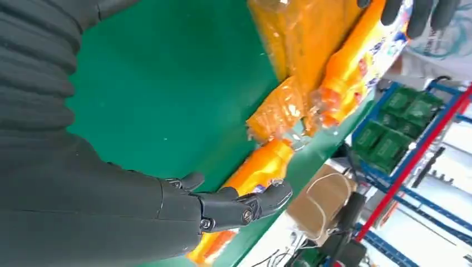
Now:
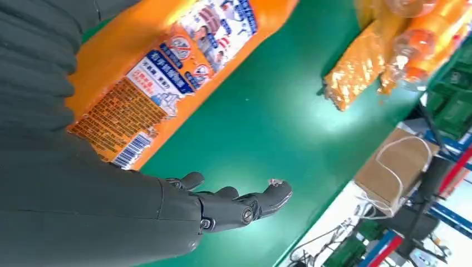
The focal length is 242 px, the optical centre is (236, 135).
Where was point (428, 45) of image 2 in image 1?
[336, 100]
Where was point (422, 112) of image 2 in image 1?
[345, 151]
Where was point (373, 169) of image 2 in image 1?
[302, 203]
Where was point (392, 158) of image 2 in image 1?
[320, 192]
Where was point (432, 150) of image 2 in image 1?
[351, 186]
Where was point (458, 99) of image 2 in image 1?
[388, 137]
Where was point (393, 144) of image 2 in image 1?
[321, 179]
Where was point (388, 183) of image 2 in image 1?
[315, 216]
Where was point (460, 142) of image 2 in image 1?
[390, 175]
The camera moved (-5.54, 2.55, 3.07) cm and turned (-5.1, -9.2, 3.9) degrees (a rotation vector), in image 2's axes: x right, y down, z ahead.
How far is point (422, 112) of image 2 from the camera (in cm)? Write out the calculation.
In image 1: (345, 151)
Lens distortion: small
With the camera's turn undone = (345, 151) rotated by (5.1, 9.2, -3.9) degrees = (396, 120)
Disparity in x = 396 - 422 = -26 px
Pixels from centre = 396 - 236 = 160 px
Depth = (focal length * move right - pixels from centre * move ahead) / disparity = (242 * (-5.54) - 160 * 3.07) / (-26) = (-1340.68 - 491.2) / (-26) = -1831.88 / (-26) = 70.5 cm
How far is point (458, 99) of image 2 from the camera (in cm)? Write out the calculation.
In image 1: (388, 137)
Lens distortion: small
With the camera's turn undone = (388, 137) rotated by (5.1, 9.2, -3.9) degrees = (449, 101)
Disparity in x = 449 - 458 = -9 px, too small to triangulate
Depth by eye ~ 196.9 cm
